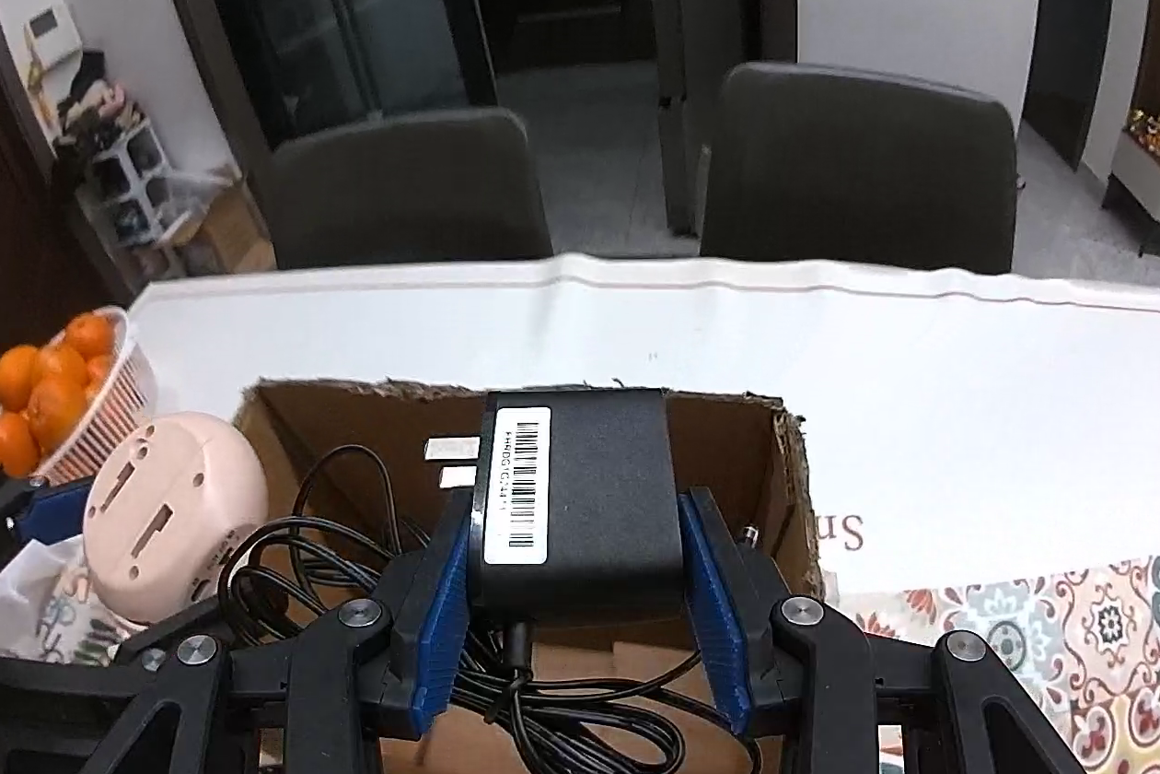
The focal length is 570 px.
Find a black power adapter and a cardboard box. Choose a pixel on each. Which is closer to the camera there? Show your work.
Black power adapter: at (576, 523), depth ≈ 10.1 cm
Cardboard box: at (464, 773), depth ≈ 22.3 cm
Comparison: 10.1 < 22.3
Closer: black power adapter
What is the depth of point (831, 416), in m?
0.355
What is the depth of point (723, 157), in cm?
60.1
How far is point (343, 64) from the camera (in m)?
1.306
